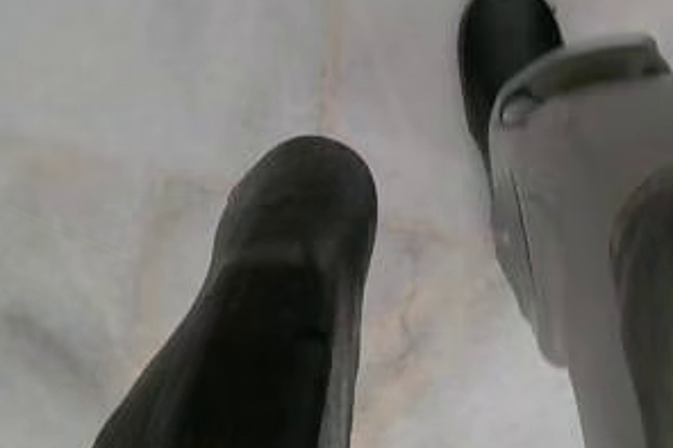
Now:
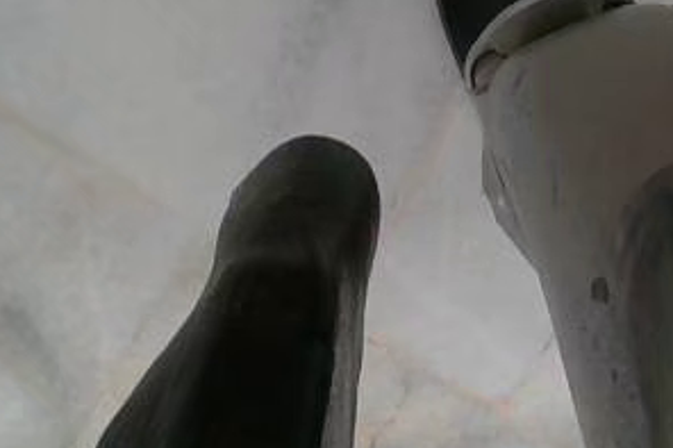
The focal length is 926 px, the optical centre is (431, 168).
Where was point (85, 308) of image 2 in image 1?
[80, 290]
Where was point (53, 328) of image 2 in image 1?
[59, 322]
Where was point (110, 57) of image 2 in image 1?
[6, 35]
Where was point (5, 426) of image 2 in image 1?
[54, 438]
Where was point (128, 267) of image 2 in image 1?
[103, 234]
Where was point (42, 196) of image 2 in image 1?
out of view
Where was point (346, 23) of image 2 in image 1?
out of view
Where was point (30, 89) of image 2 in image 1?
out of view
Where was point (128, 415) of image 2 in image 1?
on the gripper
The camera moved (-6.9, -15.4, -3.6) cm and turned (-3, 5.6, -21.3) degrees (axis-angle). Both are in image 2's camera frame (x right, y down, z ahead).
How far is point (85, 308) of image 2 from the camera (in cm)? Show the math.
In image 1: (80, 290)
Lens distortion: small
Without the rotation = (80, 290) rotated by (3, -5.6, 21.3) degrees = (-38, 88)
Shift in y = 88 - 308 = -220 px
Pixels from centre = 88 - 168 = -80 px
Depth = (focal length × move down - pixels from centre × move ahead) / shift = (926 × (-15.4) - (-80) × (-3.6)) / (-220) = (-14260.4 - 288) / (-220) = -14548.4 / (-220) = 66.1 cm
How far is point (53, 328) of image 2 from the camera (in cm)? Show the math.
In image 1: (59, 322)
Lens distortion: small
Without the rotation = (59, 322) rotated by (3, -5.6, 21.3) degrees = (-71, 111)
Shift in y = 111 - 328 = -217 px
Pixels from centre = 111 - 168 = -57 px
Depth = (focal length × move down - pixels from centre × move ahead) / shift = (926 × (-15.4) - (-57) × (-3.6)) / (-217) = (-14260.4 - 205.2) / (-217) = -14465.6 / (-217) = 66.7 cm
